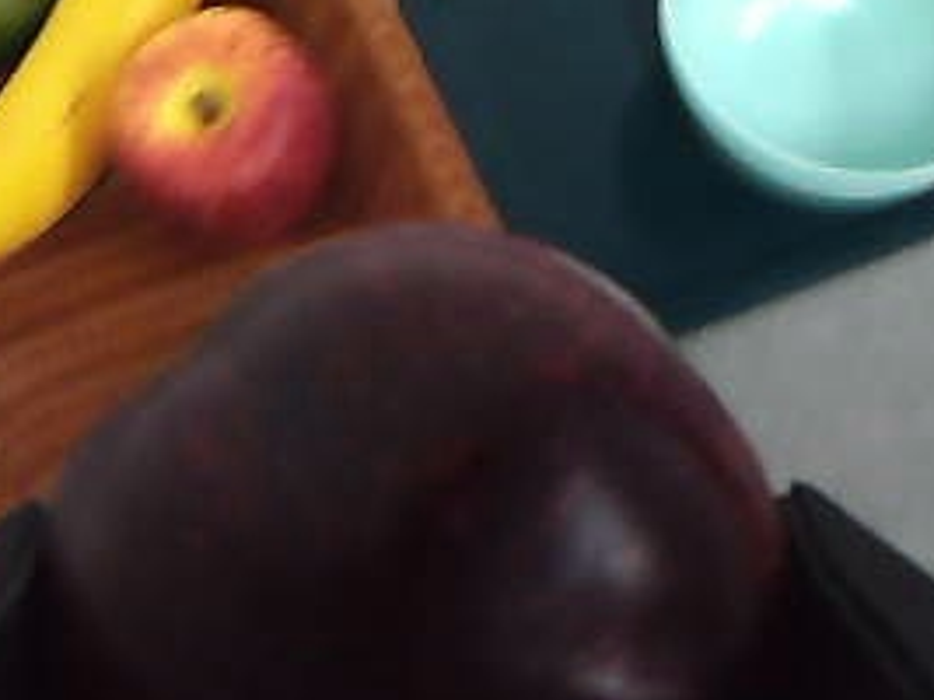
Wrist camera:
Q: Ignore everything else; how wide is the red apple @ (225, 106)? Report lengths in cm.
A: I'd put it at 7.0 centimeters.
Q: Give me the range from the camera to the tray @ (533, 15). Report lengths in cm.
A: Around 57.6 centimeters.
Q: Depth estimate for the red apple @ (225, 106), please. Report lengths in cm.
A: Estimated at 47.4 centimeters.
